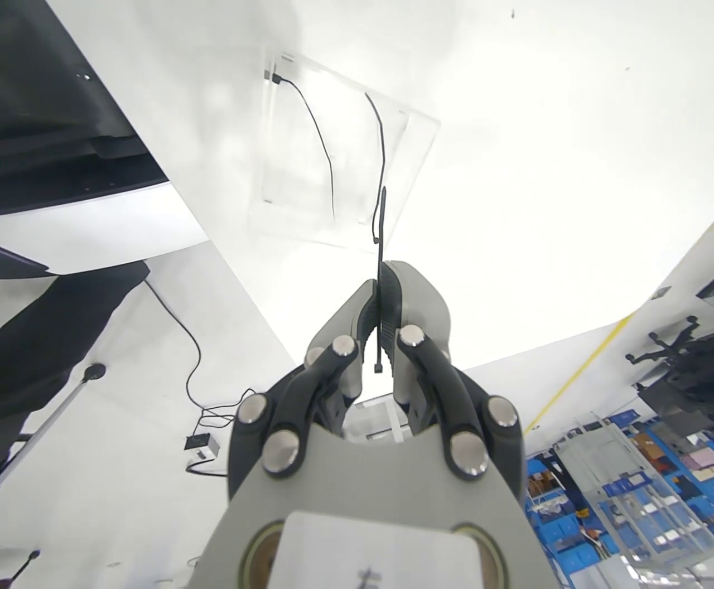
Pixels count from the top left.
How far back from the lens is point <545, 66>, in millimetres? 170
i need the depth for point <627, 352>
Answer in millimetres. 2551
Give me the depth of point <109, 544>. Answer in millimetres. 2259
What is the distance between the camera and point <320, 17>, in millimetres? 131
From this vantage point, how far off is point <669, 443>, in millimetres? 3433
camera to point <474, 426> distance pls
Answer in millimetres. 61
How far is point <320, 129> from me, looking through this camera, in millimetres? 162
